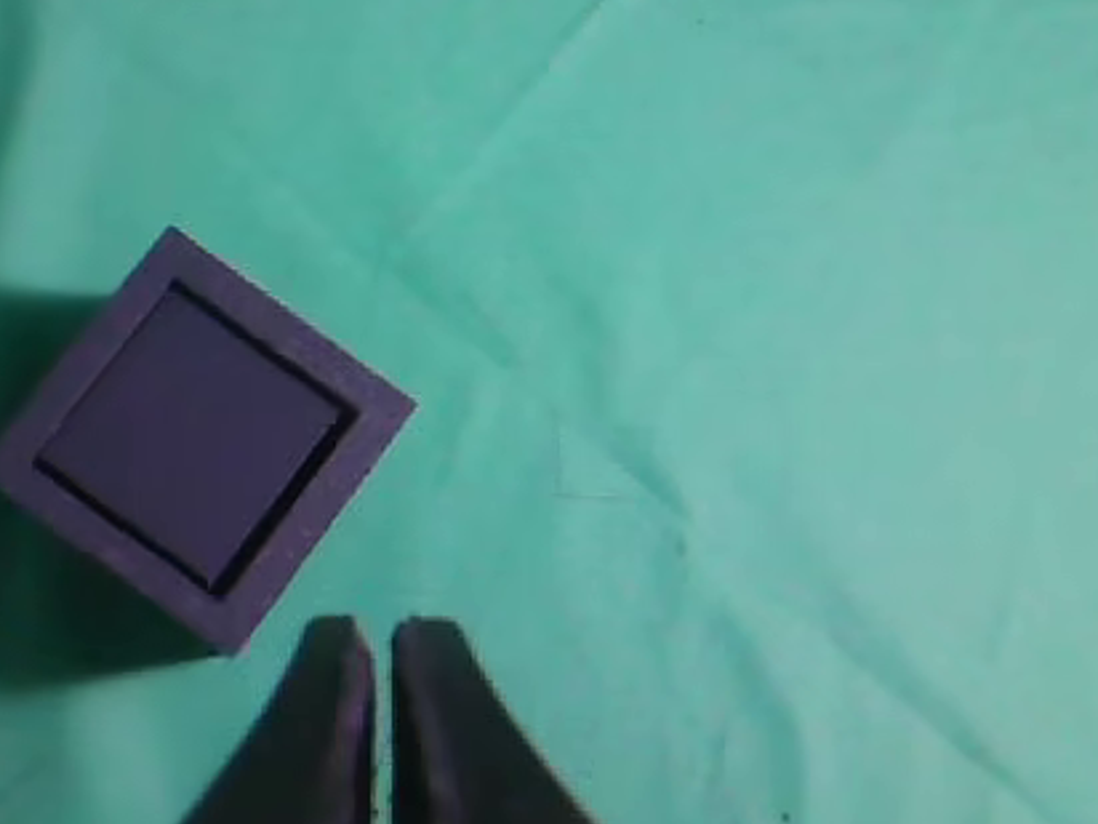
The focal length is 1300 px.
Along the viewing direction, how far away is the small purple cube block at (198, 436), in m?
0.341
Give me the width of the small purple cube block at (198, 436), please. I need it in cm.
8.1
